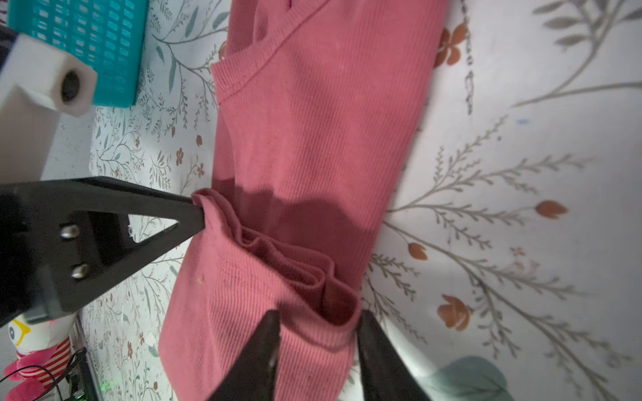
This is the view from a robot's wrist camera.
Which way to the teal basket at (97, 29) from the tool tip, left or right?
Left.

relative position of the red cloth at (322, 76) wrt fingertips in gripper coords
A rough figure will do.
3 mm right; 87 mm up; 56 mm forward.

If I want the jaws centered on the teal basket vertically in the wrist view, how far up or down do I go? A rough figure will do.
131 mm up.

